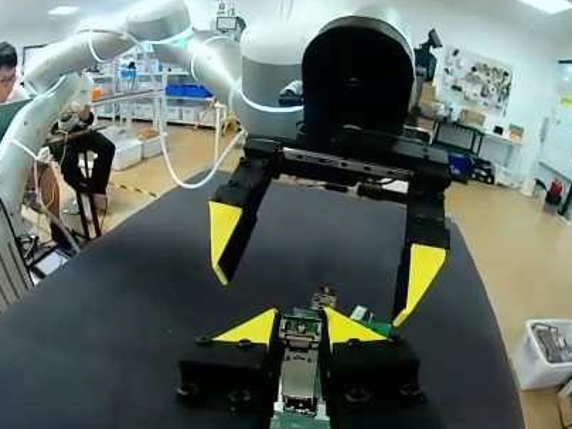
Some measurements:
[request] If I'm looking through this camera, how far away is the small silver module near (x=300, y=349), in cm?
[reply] 9.9 cm
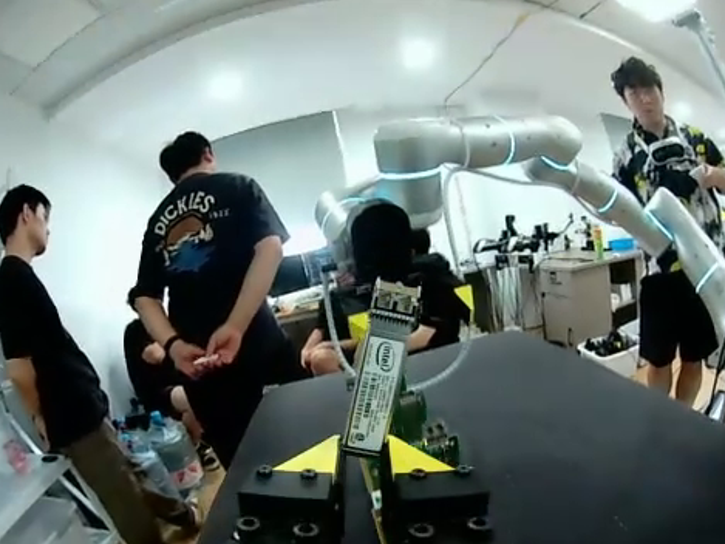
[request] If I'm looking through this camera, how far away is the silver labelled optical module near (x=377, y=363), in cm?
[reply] 9.4 cm
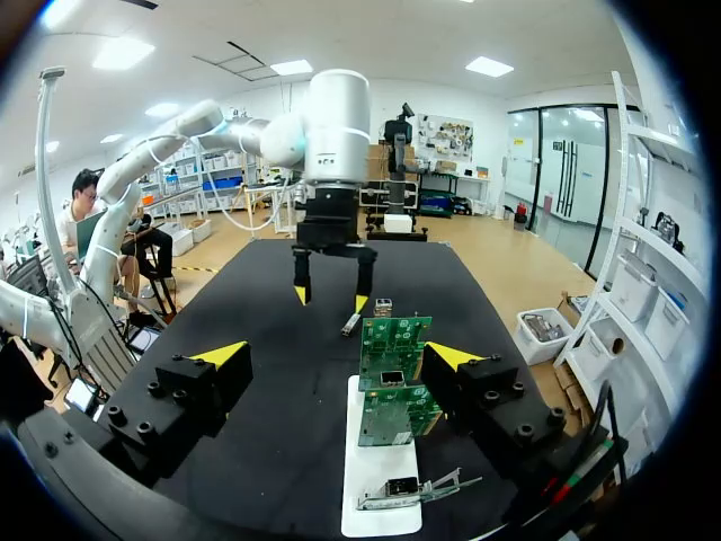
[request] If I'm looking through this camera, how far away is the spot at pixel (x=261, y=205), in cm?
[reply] 376.1 cm
